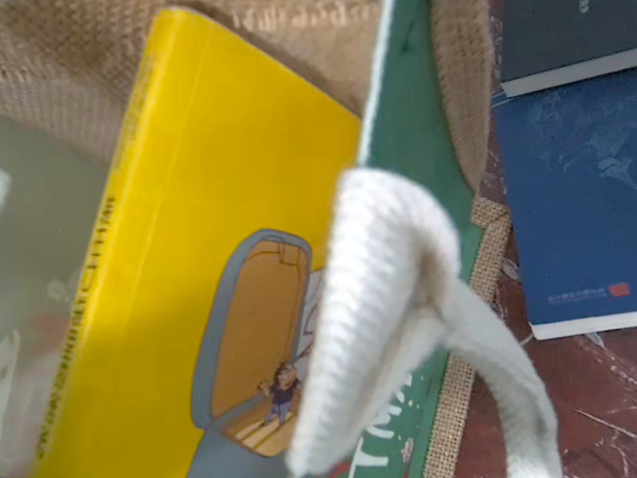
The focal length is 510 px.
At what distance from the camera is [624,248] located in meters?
0.254

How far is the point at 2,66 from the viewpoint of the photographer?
137 mm

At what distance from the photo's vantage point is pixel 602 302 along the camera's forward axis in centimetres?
24.8

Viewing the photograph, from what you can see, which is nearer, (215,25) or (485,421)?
(215,25)

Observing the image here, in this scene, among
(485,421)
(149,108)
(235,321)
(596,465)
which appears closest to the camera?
(149,108)

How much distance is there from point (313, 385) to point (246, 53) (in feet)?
0.233

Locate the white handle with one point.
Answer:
(515, 442)

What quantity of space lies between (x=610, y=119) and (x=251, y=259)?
225mm

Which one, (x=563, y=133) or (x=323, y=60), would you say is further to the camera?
(x=563, y=133)

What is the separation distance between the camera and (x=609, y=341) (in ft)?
0.853

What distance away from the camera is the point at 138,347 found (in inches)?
4.31

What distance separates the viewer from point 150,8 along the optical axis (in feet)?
0.362

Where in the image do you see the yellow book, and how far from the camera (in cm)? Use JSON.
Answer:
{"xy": [203, 193], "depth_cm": 11.3}

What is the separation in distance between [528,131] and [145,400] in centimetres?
24.9

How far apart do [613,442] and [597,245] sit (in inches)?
3.30

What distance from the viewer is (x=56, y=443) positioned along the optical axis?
10.2 cm

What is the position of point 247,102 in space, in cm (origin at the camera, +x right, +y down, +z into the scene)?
(-1.7, -2.8, 11.6)

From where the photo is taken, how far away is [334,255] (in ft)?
0.243

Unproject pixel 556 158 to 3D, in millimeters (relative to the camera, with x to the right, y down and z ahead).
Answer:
(117, -36, 284)
